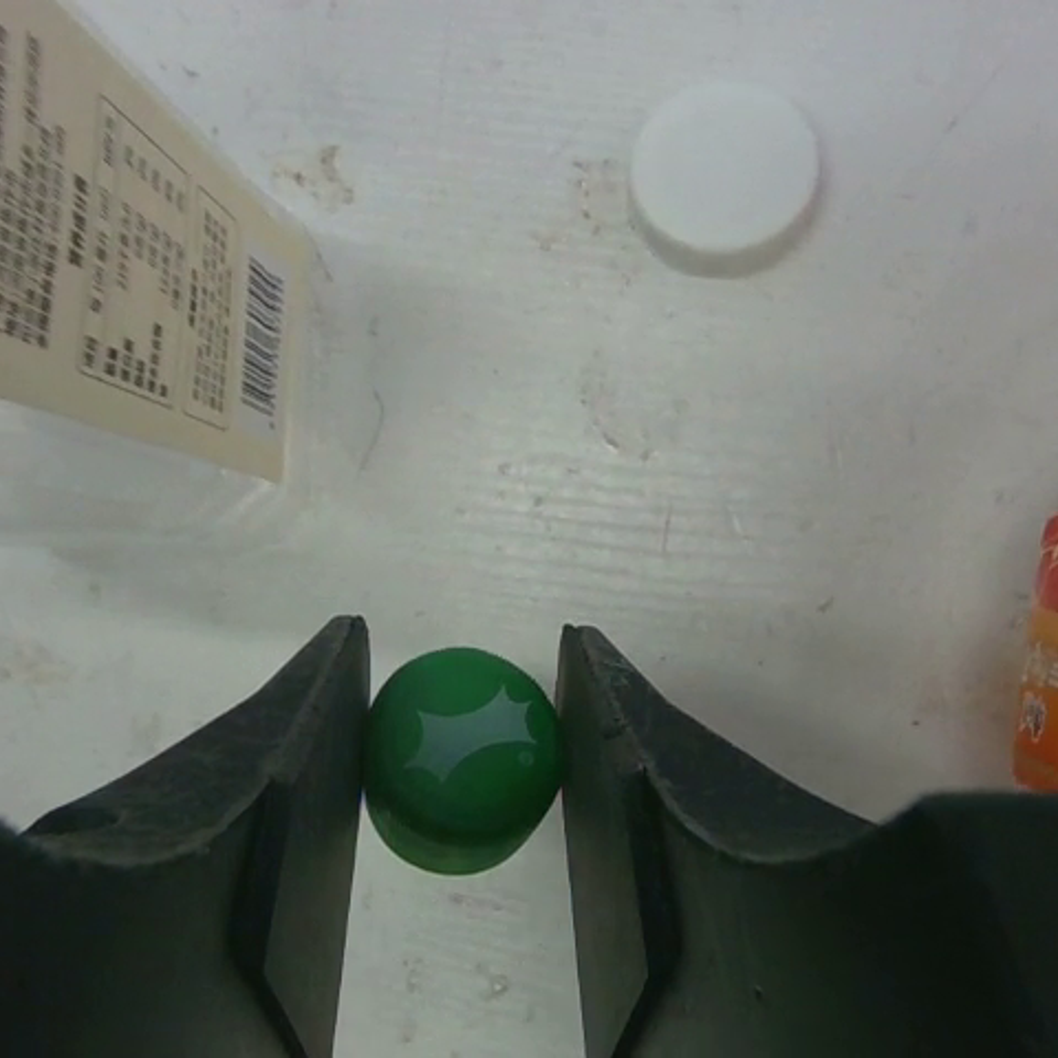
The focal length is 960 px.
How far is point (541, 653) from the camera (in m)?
0.206
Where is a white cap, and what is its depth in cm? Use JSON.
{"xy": [726, 153], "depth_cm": 19.9}
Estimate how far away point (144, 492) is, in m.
0.210
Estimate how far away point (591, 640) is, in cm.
13.3
